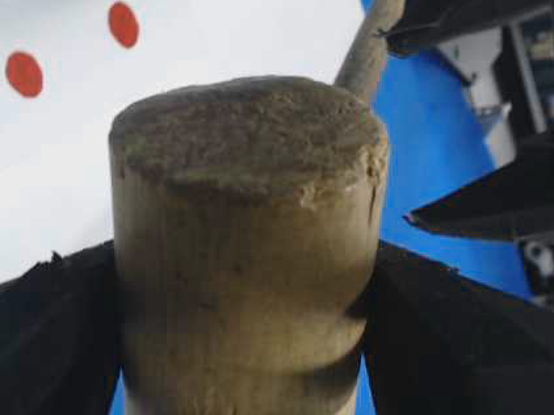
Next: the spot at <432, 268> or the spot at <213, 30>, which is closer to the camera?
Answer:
The spot at <432, 268> is nearer.
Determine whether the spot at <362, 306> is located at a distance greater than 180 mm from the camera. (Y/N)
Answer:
N
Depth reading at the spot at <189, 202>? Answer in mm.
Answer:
107 mm, roughly.
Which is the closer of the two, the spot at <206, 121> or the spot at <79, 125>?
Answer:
The spot at <206, 121> is closer.
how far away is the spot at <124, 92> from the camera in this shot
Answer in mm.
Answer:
367 mm.
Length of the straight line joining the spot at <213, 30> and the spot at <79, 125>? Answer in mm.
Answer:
Somewhere around 145 mm.
